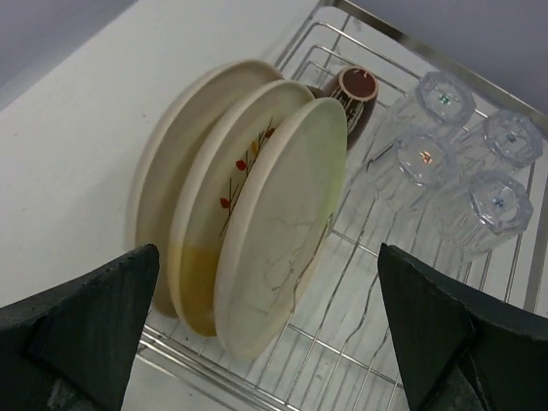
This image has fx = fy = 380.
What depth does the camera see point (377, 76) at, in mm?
about 529 millimeters

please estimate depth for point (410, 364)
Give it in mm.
about 112 millimeters

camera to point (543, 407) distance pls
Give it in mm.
about 60 millimeters

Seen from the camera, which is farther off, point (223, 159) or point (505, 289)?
point (505, 289)

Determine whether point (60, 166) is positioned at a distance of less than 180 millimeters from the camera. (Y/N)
N

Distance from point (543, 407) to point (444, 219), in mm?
about 360 millimeters

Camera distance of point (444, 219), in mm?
about 393 millimeters

